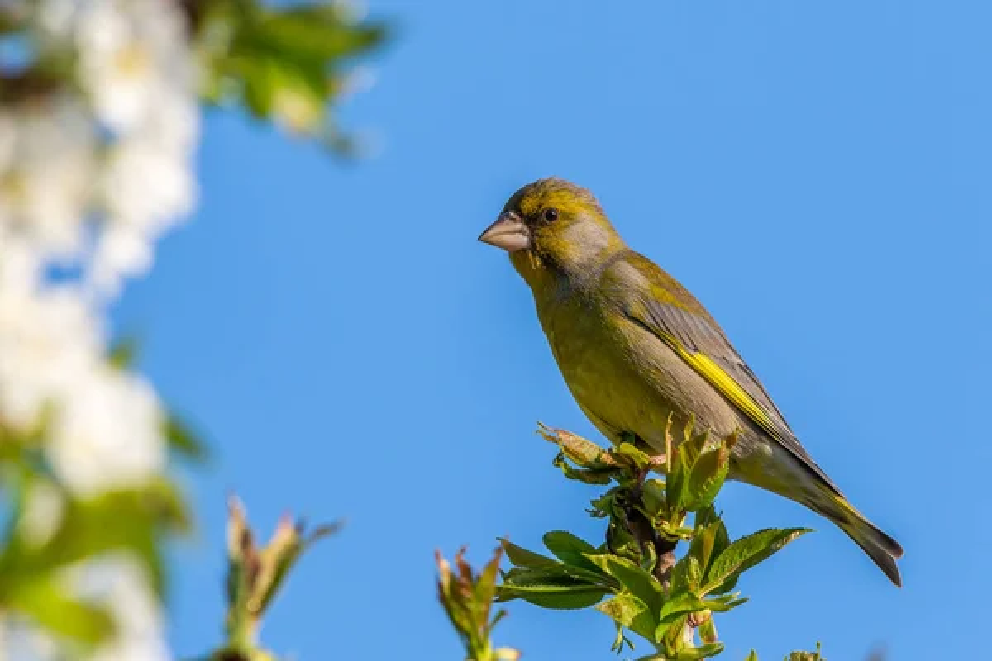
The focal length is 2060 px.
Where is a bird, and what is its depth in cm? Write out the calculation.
Location: (655, 352)
Edge pixels: (503, 207), (900, 584)
Size in the image = √((900 - 503)² + (584 - 207)²) = 547 px
True size ≈ 14.3 cm
Depth = focal length × true size / size in the image = 2060 × 14.3 / 547 = 53.9 cm
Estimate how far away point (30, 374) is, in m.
0.235
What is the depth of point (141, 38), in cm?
23.8
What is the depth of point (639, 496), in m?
0.376
